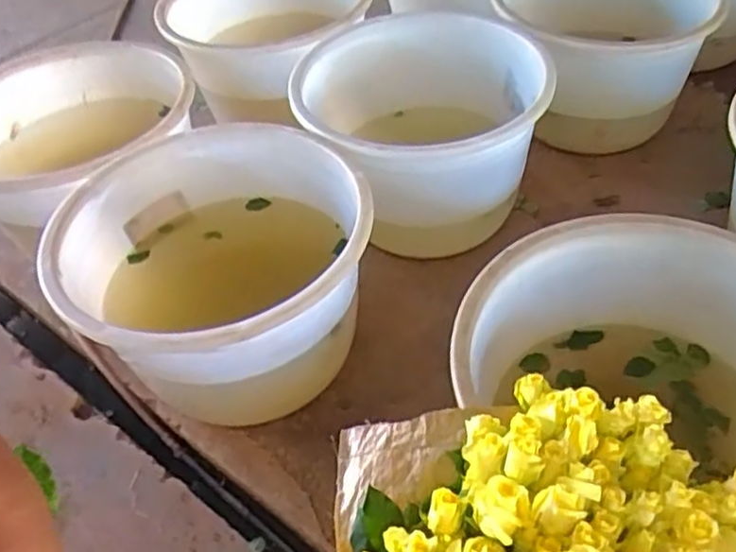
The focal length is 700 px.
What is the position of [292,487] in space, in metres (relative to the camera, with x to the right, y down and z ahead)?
(-0.137, 0.384, 1.278)

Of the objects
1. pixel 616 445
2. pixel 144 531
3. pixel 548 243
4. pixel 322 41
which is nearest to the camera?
pixel 616 445

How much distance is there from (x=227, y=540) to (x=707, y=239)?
3.092 feet

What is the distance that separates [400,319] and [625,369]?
493 mm

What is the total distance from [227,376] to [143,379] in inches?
15.14

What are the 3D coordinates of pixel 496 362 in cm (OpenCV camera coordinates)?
(23.8, 16.0, 127.2)

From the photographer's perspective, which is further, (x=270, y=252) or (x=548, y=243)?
(x=270, y=252)

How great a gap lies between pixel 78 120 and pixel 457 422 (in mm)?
1641

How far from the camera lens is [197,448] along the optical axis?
137.5cm

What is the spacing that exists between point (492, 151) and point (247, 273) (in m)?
0.57

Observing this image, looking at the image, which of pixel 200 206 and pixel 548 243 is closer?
pixel 548 243

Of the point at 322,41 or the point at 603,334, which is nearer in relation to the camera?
the point at 603,334

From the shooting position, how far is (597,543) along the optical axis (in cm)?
55.1

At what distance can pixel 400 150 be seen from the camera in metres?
1.32

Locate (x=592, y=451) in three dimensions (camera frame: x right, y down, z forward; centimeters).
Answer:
(21.7, 16.9, 65.8)

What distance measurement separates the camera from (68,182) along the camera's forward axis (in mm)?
1405

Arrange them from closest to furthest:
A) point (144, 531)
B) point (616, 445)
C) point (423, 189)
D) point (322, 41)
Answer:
point (616, 445), point (144, 531), point (423, 189), point (322, 41)

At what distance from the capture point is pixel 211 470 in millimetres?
1358

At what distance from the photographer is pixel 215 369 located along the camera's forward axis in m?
1.13

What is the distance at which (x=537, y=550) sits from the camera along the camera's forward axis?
561 mm

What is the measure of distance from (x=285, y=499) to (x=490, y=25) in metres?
1.15

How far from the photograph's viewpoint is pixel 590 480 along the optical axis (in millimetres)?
609

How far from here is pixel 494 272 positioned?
3.508 ft
